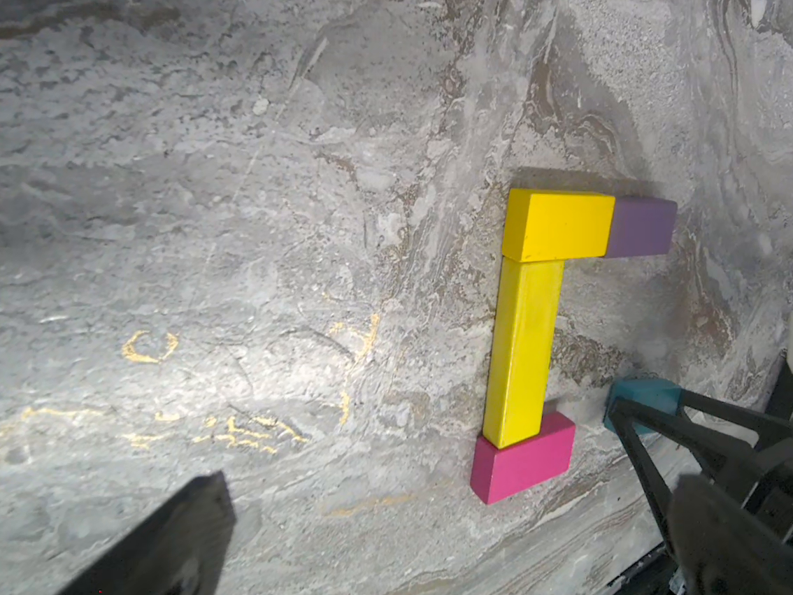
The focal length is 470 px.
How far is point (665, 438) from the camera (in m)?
0.359
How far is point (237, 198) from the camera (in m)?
0.151
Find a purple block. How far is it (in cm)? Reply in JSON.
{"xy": [644, 216], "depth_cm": 25.6}
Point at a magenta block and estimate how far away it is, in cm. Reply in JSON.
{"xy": [509, 469], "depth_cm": 23.7}
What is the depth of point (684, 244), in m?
0.315
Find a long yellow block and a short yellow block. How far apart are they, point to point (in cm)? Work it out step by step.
Long yellow block: pixel (532, 283), depth ≈ 21.8 cm
Short yellow block: pixel (555, 221), depth ≈ 21.7 cm
Gap across the image ≈ 2.9 cm
Depth gap = 21.8 - 21.7 = 0.1 cm
Total distance = sqrt(gap across the image^2 + depth gap^2) = sqrt(2.9^2 + 0.1^2) = 2.9 cm
